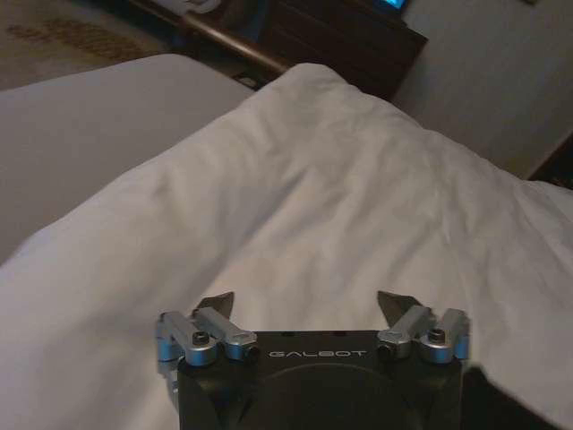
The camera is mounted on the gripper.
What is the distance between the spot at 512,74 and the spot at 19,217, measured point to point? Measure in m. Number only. 3.38
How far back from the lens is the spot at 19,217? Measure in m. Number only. 0.51
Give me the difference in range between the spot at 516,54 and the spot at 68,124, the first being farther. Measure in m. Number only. 2.02
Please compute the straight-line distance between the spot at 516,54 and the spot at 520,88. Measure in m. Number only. 0.27
